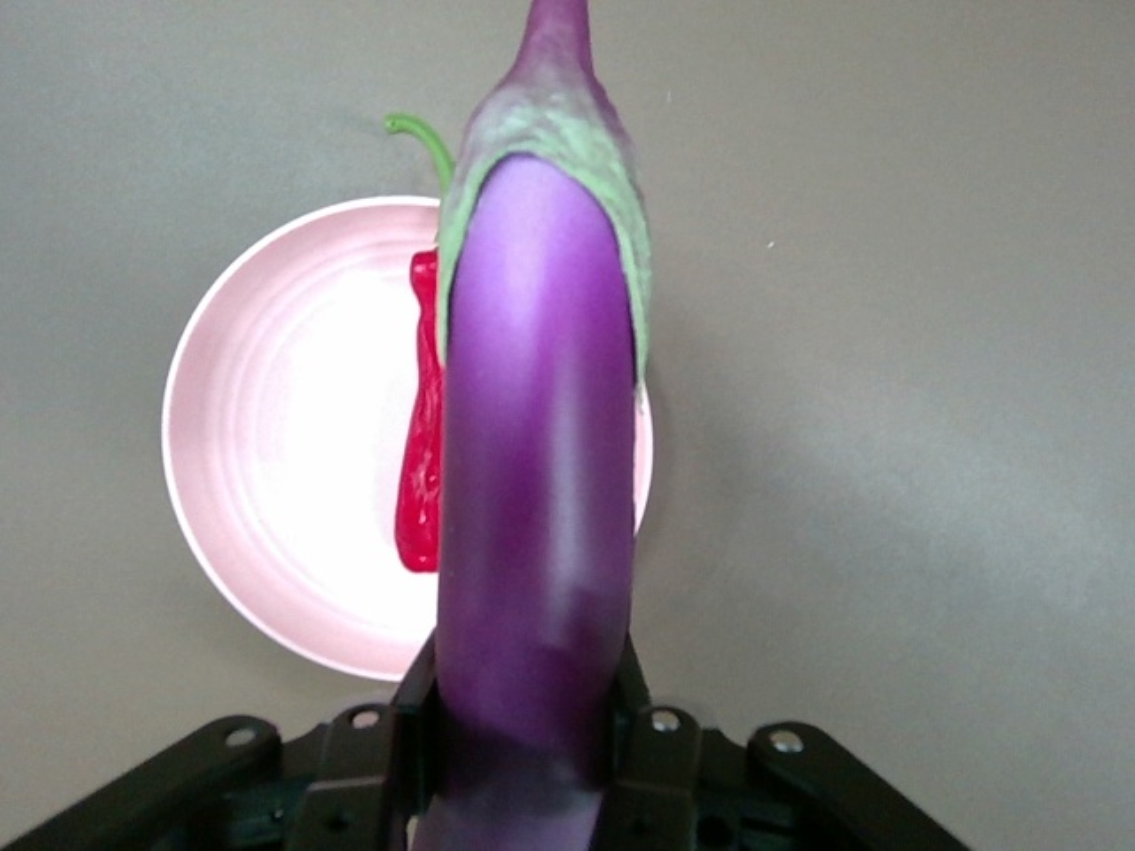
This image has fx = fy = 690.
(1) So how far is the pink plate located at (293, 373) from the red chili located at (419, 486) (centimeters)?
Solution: 7.3 cm
